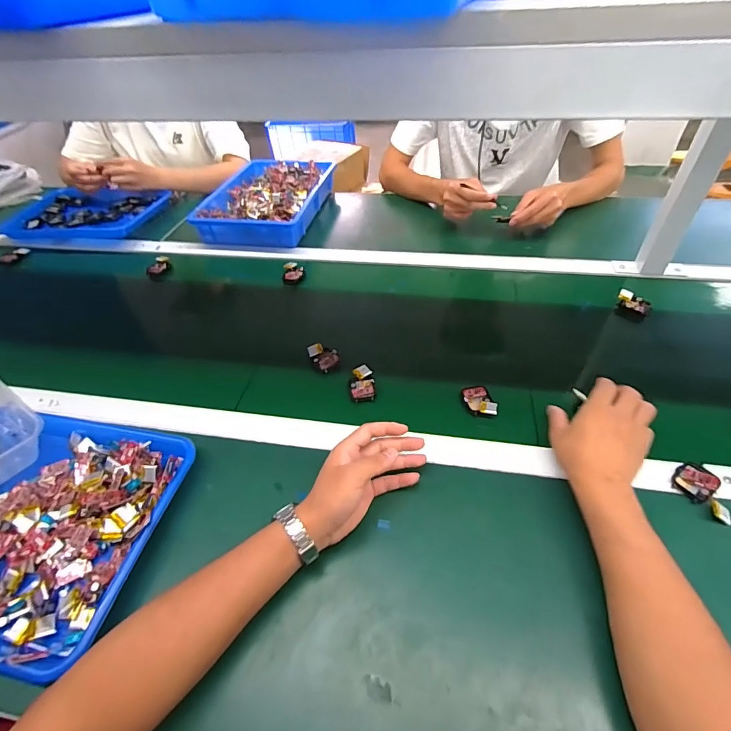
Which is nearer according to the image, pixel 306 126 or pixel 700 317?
pixel 700 317

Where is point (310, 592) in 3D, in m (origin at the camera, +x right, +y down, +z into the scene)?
(-0.055, 0.225, 0.402)

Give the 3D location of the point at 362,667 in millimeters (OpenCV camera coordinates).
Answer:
(-3, 269, 361)

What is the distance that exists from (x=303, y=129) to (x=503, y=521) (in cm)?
269.3

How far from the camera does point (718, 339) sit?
69.1 centimetres

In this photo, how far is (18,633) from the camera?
38.3 cm

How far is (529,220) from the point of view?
798mm

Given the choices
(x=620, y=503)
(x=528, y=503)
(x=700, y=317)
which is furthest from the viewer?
(x=700, y=317)

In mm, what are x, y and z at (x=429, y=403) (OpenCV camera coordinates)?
(89, 53, 563)

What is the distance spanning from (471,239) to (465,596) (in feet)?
2.406

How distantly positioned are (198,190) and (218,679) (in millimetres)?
1061

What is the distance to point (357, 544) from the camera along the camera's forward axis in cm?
44.0

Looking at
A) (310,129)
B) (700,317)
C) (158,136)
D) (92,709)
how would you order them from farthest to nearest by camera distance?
(310,129) → (158,136) → (700,317) → (92,709)

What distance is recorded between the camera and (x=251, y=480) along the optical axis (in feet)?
1.716

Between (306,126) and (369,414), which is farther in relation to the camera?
(306,126)

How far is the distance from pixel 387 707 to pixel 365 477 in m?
0.189

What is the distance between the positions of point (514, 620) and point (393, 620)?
0.113 meters

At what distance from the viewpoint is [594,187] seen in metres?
0.874

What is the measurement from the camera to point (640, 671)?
0.317 m

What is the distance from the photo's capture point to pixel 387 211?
3.089ft

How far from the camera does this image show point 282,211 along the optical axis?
83.9 cm

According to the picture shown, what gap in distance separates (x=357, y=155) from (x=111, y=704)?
251.7 cm

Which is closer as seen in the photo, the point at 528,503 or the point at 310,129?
the point at 528,503
